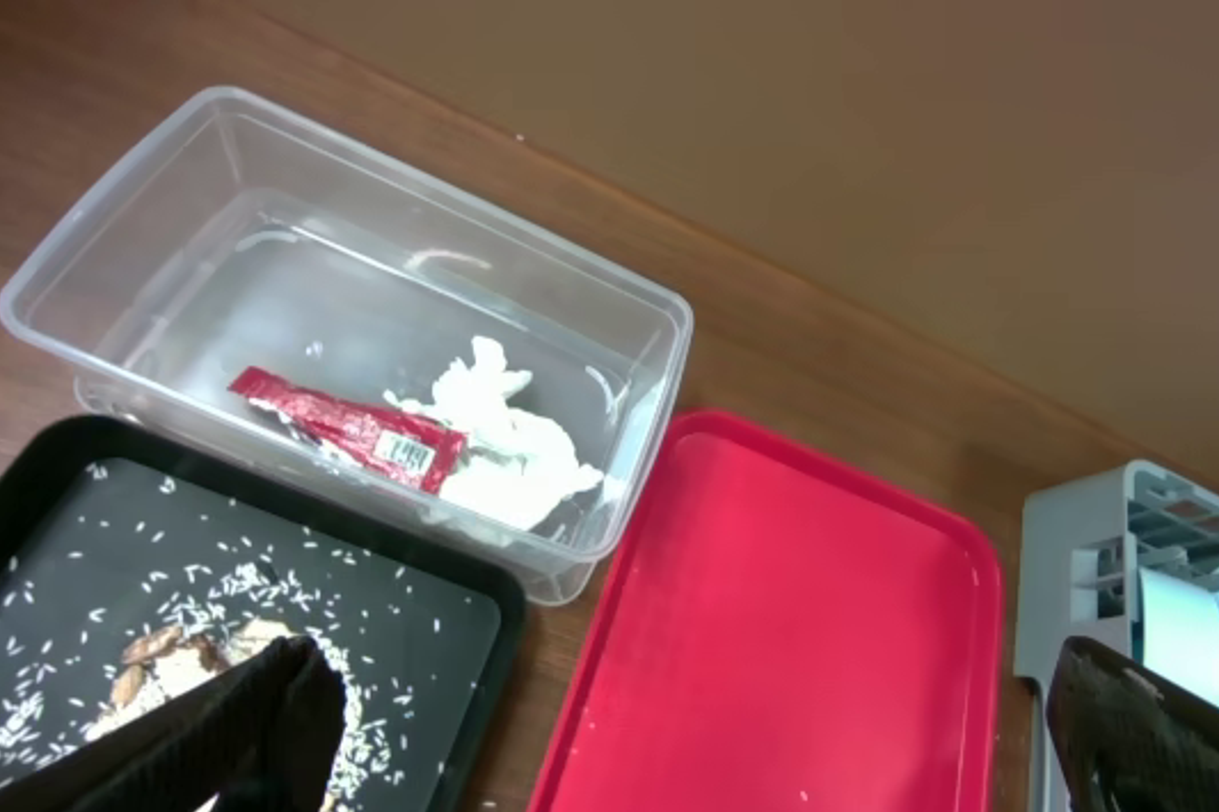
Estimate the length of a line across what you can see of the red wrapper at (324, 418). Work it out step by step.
Real size ~ 13.8 cm
Edges: (232, 384), (455, 466)
Size in the image = sqrt((455 - 232)**2 + (466 - 384)**2) = 238 px
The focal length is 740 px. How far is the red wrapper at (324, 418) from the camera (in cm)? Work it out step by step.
Distance from the camera = focal length * real size / size in the image = 740 * 13.8 / 238 = 42.9 cm
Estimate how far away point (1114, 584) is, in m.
0.523
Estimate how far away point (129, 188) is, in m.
0.394
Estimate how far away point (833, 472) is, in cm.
57.1
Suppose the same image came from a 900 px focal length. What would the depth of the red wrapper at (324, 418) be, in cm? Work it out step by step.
Distance from the camera = focal length * real size / size in the image = 900 * 13.8 / 238 = 52.2 cm
